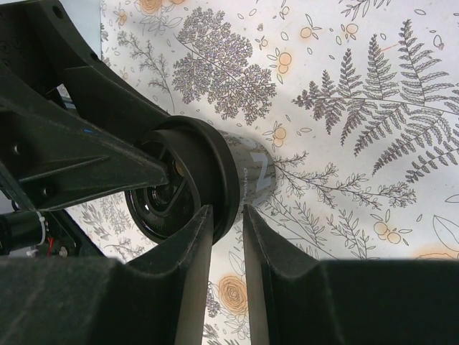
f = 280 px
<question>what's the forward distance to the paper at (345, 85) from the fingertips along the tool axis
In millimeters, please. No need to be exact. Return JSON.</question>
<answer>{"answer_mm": 102}</answer>
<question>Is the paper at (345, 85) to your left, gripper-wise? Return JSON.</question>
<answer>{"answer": false}</answer>
